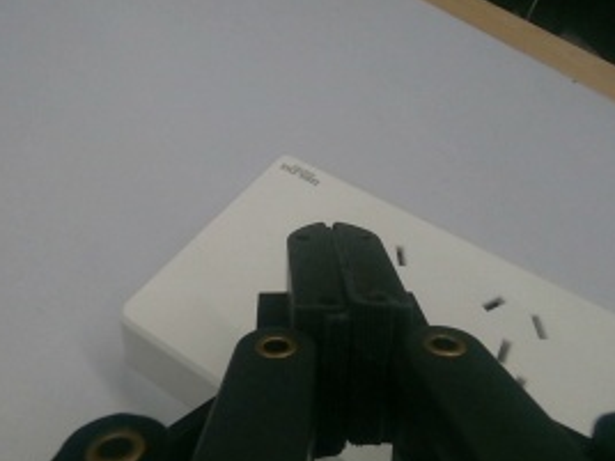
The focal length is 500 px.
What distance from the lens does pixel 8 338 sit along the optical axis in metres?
0.145

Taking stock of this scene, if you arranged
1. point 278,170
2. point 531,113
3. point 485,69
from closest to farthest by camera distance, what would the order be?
point 278,170, point 531,113, point 485,69

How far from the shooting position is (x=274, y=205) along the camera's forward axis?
17.0 cm

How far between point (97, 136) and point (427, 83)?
0.182 m

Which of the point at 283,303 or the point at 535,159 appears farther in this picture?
the point at 535,159

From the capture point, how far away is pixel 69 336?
0.149 m

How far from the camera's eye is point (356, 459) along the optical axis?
0.353ft

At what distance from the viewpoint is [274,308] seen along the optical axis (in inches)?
3.52

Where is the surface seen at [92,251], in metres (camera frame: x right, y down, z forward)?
(-0.076, 0.007, 0.171)

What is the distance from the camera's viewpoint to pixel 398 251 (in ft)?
0.538

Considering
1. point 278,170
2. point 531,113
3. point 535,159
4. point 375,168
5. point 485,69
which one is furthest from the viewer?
point 485,69

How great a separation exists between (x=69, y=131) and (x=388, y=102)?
0.521 feet

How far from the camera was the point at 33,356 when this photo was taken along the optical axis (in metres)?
0.143

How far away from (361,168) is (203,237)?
9.7 cm

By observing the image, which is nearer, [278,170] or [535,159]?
[278,170]

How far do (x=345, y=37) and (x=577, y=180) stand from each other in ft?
0.508

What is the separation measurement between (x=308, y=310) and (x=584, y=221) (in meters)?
0.195

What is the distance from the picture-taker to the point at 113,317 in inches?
6.13

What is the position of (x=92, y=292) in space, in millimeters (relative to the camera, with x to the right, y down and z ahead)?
(-71, 21, 161)

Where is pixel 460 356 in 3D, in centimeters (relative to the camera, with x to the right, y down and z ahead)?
(2.1, 1.7, 7.0)

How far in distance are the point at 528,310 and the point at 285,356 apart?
112mm

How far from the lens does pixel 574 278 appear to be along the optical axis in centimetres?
20.3
